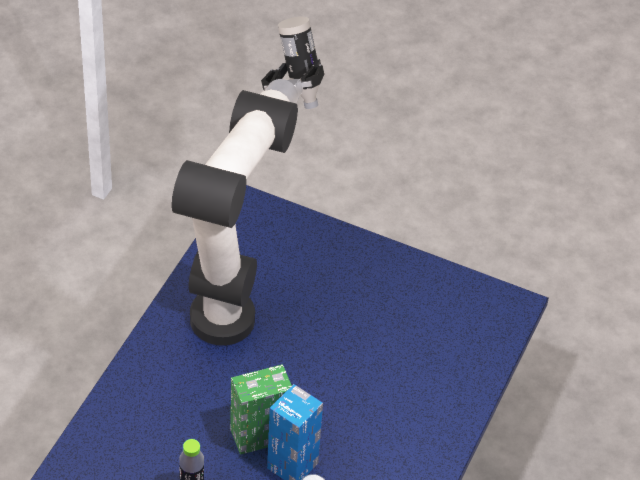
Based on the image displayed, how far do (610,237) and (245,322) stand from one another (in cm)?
138.9

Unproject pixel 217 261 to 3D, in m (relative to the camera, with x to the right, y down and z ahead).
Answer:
(-0.193, 0.041, 3.473)

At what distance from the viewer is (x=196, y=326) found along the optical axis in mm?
3669

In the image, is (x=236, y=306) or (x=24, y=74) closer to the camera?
(x=236, y=306)

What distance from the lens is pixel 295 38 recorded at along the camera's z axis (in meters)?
3.789

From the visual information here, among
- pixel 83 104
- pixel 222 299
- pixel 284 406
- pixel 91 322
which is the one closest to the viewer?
pixel 284 406

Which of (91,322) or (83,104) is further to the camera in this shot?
(83,104)

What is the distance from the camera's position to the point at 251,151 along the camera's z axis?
3.427 meters

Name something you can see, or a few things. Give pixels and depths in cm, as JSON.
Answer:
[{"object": "box", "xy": [255, 406], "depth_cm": 340.8}]

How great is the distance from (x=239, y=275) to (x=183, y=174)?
0.345 metres

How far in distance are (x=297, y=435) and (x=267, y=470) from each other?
0.179 metres

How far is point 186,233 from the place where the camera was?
4.668m

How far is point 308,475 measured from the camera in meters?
3.328

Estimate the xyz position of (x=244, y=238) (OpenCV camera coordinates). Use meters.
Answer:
(-0.159, -0.003, 3.869)

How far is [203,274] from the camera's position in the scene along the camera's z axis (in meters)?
3.570

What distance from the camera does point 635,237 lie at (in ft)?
15.519

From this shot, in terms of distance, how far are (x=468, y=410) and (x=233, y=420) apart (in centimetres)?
46.8

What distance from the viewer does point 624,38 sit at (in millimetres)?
5226
